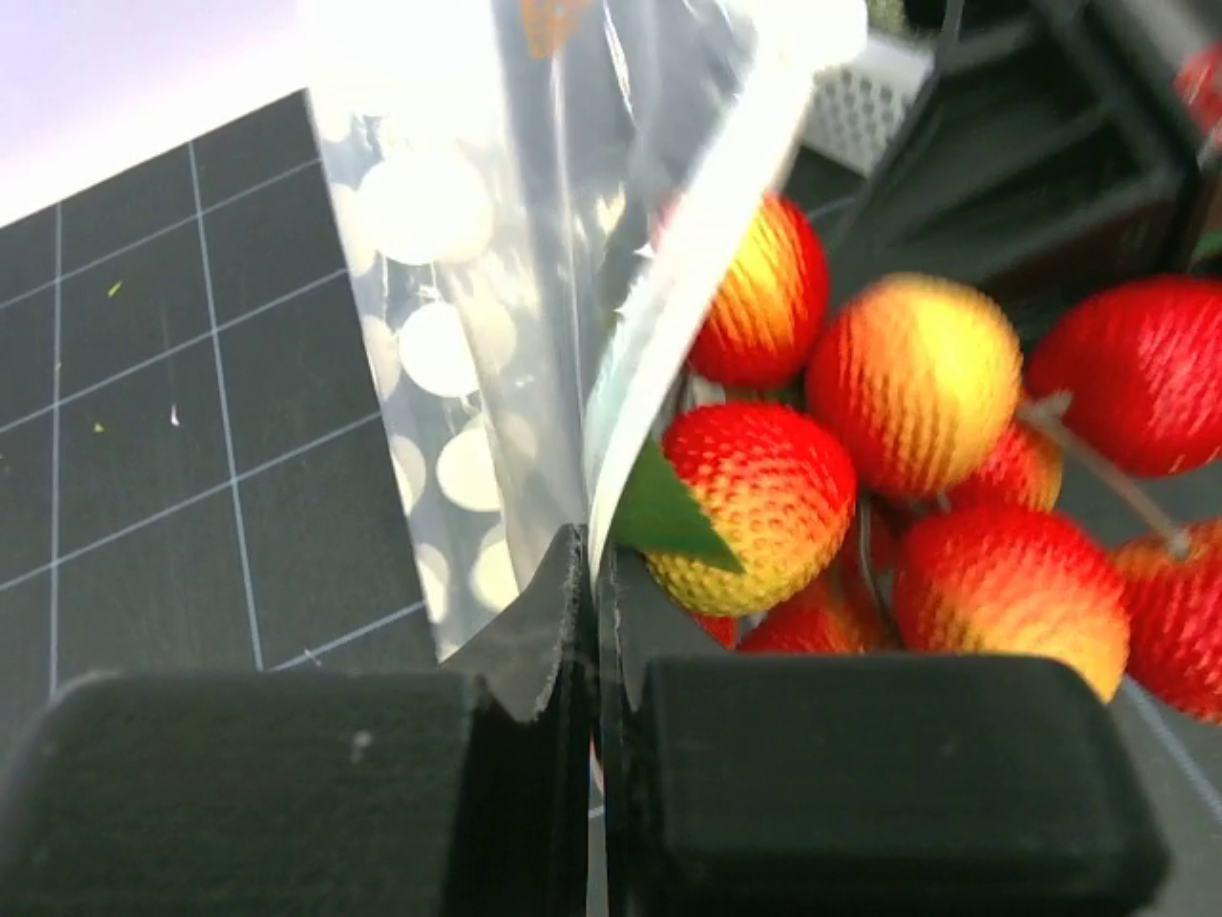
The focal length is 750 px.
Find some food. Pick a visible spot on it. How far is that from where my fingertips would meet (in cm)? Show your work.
Where the fingertips would meet: pixel (595, 554), depth ≈ 14.9 cm
Food: pixel (917, 384), depth ≈ 12.1 cm
Ahead = object depth - fingertip depth = 12.1 - 14.9 = -2.8 cm
Right of the fingertips ≈ 5.3 cm
Down from the fingertips ≈ -3.1 cm
Straight-line distance = sqrt(ahead^2 + right^2 + down^2) = sqrt((-2.8)^2 + 5.3^2 + (-3.1)^2) = 6.7 cm
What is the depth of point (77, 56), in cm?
47.8
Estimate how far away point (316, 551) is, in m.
0.35
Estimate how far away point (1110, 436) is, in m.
0.14
